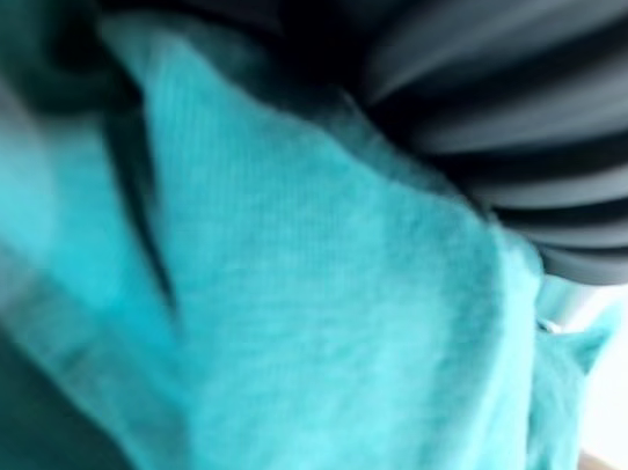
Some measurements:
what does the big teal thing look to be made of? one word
fabric

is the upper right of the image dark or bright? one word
dark

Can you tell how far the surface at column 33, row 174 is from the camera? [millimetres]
I'd estimate 64 mm.

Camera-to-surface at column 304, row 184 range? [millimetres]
63 mm from the camera.

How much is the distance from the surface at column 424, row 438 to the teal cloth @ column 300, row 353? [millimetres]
30 mm or so.

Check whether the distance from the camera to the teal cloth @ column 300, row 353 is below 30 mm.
No.

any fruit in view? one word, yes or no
no

